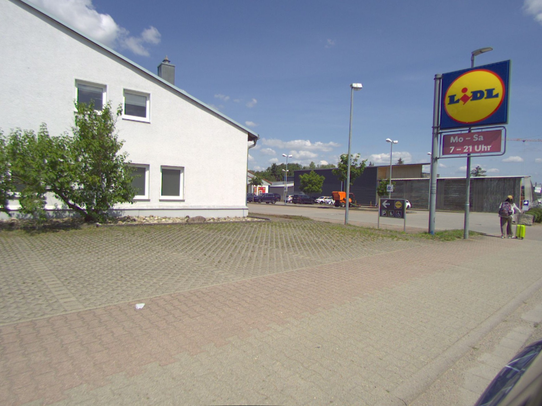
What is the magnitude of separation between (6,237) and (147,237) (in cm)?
319

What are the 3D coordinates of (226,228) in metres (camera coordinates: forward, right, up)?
(11.02, -1.50, -0.80)

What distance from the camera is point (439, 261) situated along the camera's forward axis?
7.79 m

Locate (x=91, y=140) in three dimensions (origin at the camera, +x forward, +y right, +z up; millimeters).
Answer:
(9043, -5015, 1687)

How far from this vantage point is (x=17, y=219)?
9994 mm

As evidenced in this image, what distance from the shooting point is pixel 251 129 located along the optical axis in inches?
627

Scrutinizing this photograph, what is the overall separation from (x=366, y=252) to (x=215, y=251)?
3592 millimetres

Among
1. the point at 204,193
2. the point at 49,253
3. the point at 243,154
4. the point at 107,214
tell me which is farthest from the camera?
the point at 243,154

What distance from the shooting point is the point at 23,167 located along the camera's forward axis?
8832 millimetres

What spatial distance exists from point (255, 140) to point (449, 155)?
26.9 feet

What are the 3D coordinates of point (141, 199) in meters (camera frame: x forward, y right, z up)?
(12.92, -5.13, 0.14)

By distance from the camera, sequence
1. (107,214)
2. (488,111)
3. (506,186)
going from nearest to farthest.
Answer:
1. (107,214)
2. (488,111)
3. (506,186)

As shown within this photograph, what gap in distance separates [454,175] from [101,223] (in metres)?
58.7

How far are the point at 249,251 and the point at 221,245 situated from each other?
33.0 inches

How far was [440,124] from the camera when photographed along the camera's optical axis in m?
12.6

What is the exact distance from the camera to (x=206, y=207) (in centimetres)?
1459

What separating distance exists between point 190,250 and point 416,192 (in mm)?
58798

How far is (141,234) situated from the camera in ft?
28.7

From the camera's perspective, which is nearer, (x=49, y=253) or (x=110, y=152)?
(x=49, y=253)

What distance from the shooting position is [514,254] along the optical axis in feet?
30.7

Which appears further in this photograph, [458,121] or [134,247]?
[458,121]

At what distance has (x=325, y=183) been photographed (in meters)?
76.0

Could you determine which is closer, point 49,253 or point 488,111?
point 49,253
